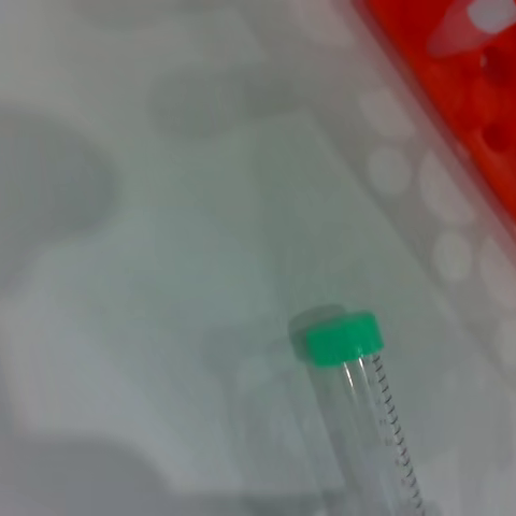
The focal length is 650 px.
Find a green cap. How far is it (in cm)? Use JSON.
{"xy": [349, 338], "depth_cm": 18.5}
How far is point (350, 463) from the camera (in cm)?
19.7
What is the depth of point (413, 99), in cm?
22.1
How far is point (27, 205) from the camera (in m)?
0.169
